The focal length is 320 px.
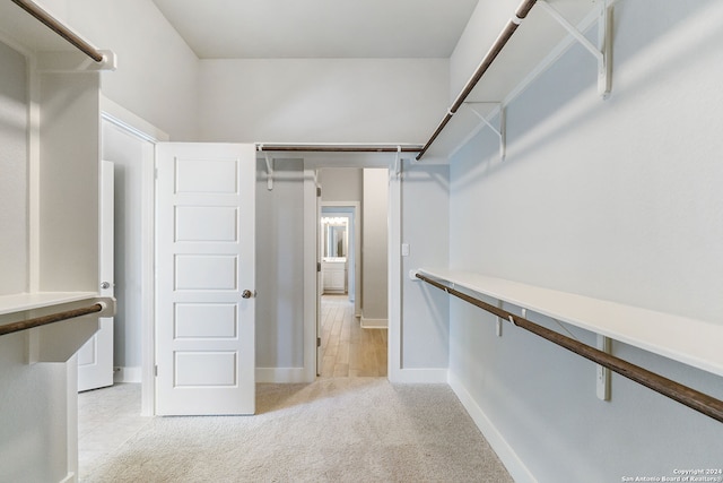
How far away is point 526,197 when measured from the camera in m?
1.57

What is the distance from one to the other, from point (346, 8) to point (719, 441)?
8.91 ft

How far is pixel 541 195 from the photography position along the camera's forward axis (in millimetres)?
1442

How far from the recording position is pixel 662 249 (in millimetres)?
863

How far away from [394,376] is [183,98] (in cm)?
299

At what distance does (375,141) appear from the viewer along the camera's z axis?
2865 millimetres

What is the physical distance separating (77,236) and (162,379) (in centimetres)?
149

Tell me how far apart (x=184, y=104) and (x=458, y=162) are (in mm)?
2318

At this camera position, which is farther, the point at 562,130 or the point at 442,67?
the point at 442,67

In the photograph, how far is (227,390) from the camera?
7.65 feet

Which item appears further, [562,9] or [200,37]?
[200,37]

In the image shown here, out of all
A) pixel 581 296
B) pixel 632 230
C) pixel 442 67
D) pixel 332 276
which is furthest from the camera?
pixel 332 276

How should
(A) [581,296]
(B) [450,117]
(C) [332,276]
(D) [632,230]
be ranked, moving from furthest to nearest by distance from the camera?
(C) [332,276] → (B) [450,117] → (A) [581,296] → (D) [632,230]

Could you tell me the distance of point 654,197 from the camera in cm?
89

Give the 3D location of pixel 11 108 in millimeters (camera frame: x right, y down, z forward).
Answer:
(-1347, -514, 1218)

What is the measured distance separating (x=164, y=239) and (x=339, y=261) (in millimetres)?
6721

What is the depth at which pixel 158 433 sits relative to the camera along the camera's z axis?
2.12 meters

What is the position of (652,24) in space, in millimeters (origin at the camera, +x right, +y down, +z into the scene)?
(820, -612, 891)

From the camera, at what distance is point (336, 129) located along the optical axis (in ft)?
9.34

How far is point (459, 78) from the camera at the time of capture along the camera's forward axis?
2.56 m

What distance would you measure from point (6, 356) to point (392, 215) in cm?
246

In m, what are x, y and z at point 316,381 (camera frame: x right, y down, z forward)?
(-0.41, 1.28, 2.89)

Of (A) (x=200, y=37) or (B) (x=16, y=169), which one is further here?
(A) (x=200, y=37)
